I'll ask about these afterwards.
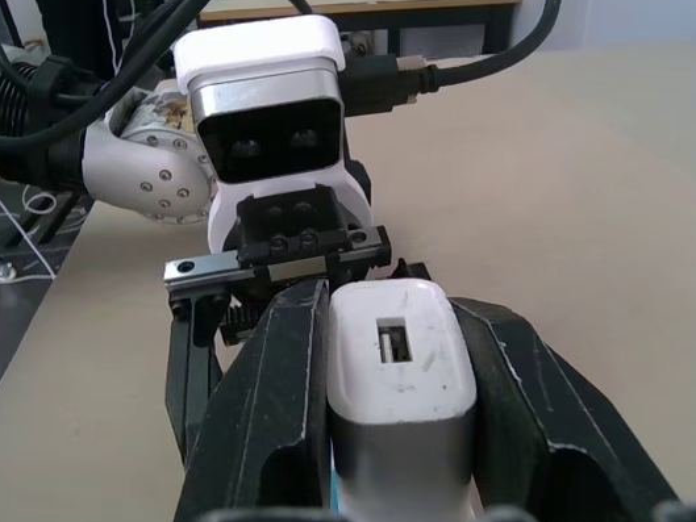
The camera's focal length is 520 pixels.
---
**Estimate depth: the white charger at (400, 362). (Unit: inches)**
3.2 in

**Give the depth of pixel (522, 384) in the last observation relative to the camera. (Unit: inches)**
2.6 in

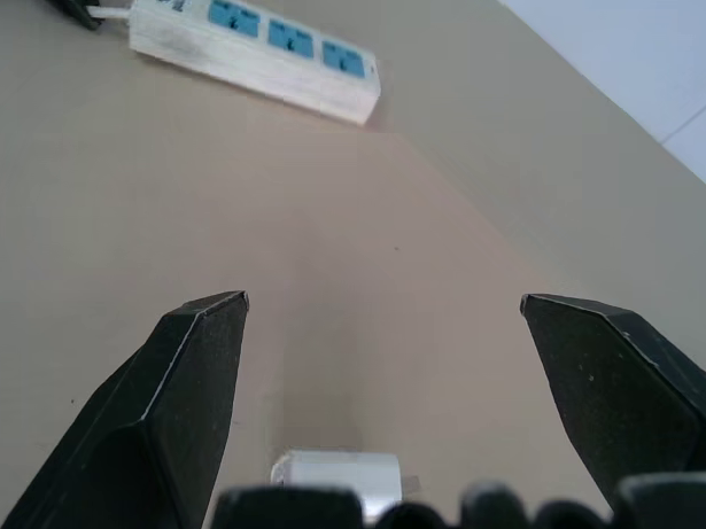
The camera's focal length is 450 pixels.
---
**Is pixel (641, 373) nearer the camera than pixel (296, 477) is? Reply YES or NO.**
YES

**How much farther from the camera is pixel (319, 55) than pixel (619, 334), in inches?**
10.0 in

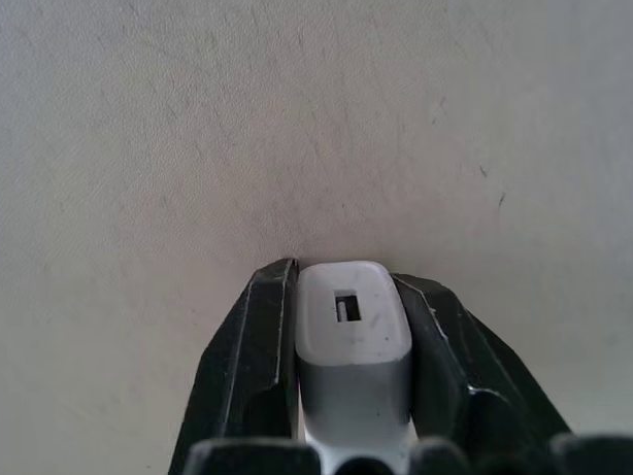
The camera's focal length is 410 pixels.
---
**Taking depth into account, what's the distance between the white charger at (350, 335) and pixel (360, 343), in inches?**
0.1 in

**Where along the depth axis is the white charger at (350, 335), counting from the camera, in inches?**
3.1 in

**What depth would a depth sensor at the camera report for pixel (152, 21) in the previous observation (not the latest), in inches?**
10.9 in

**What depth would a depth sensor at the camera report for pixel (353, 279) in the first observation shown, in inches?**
6.6 in

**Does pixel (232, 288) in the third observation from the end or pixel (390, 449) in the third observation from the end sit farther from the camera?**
pixel (232, 288) in the third observation from the end

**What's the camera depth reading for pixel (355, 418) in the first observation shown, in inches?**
2.8 in

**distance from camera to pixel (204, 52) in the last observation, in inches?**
3.3 in

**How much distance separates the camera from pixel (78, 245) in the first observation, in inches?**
12.3 in

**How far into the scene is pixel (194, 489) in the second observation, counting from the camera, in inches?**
2.7 in

